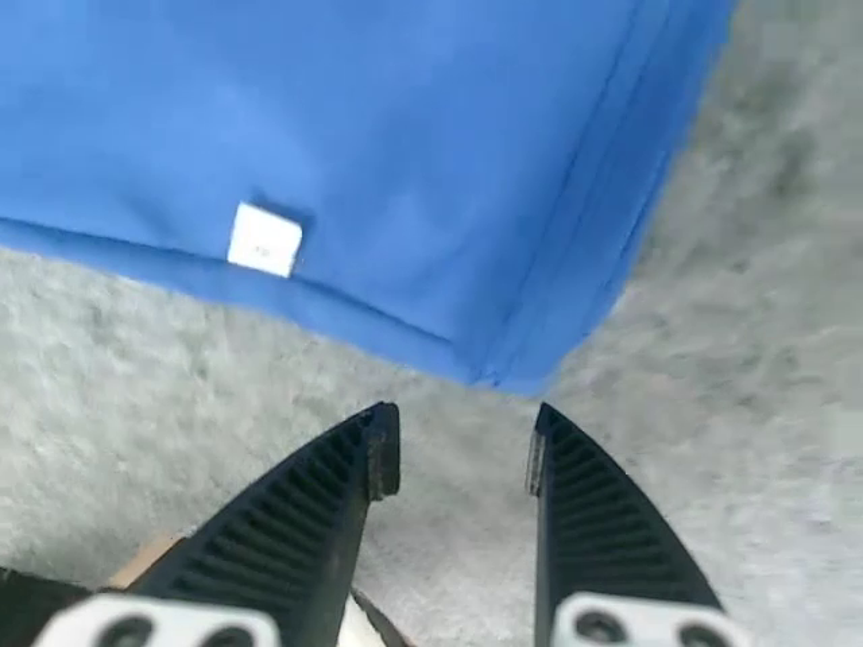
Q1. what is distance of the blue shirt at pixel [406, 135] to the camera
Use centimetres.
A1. 14cm

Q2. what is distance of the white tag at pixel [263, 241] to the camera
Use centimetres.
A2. 16cm

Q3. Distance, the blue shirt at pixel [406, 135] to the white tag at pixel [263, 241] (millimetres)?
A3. 47mm

